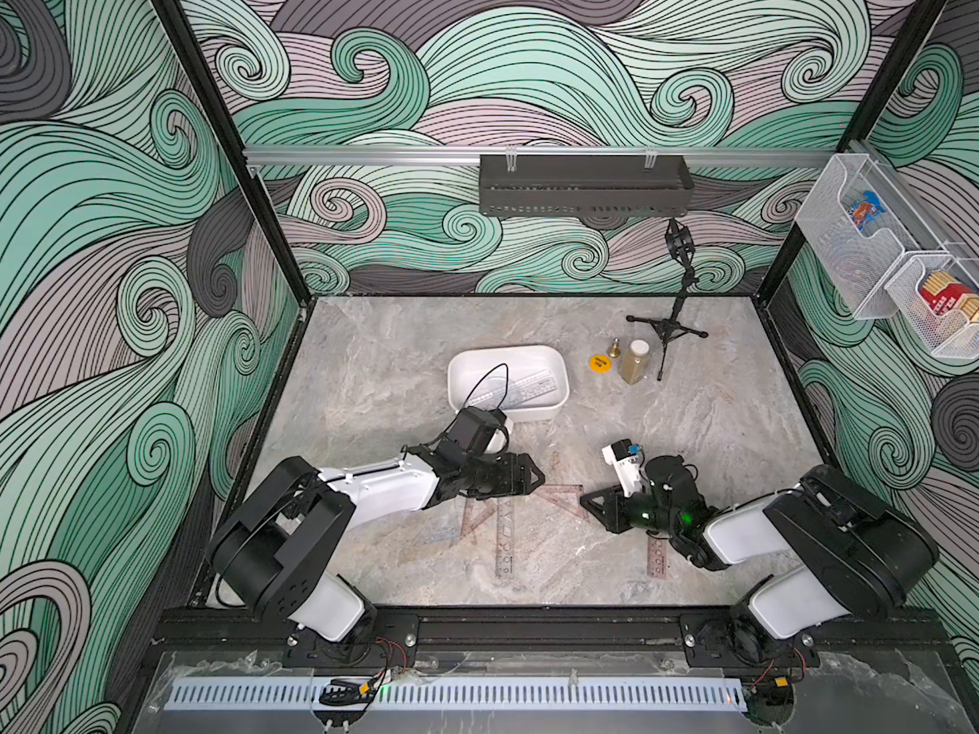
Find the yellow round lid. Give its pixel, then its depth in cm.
(598, 363), 109.9 cm
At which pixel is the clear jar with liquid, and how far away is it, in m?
(634, 364), 1.005 m
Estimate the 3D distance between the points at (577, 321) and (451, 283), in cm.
33.5
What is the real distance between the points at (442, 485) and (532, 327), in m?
0.584
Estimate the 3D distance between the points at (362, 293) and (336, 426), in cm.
40.7
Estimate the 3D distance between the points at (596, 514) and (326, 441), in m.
0.544
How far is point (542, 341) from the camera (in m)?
1.151
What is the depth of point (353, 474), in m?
0.534
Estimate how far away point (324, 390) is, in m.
1.056
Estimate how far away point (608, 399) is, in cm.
104.0
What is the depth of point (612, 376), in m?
1.083
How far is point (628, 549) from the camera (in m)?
0.845
